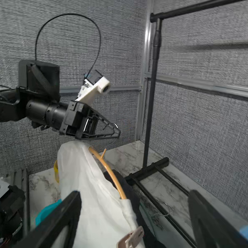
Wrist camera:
Estimate the camera's range to the clothespin @ (130, 238). No need to be exact. Tell me briefly.
Around 196 mm.
In the wrist camera image, what side-to-side and up-down translation aligns the tool tip with the clothespin @ (130, 238)? No need to be exact. Answer in a sentence.
I'd say 7 mm left and 139 mm down.
